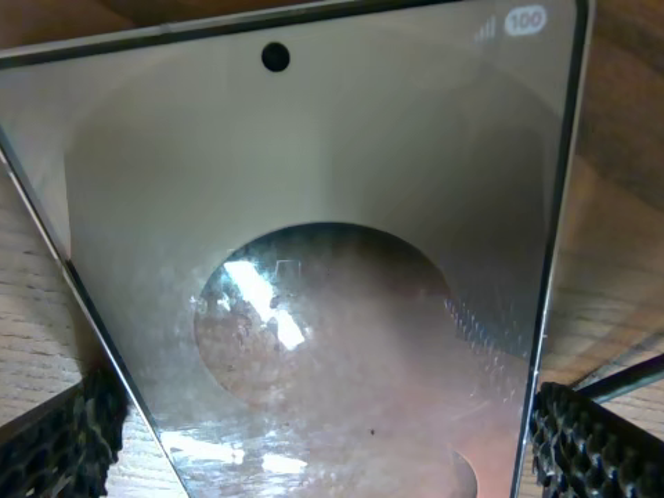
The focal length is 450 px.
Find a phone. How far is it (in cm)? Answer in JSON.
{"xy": [287, 165], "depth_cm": 6.3}
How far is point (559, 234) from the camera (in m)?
0.07
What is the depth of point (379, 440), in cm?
9.7
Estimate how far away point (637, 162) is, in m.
0.07
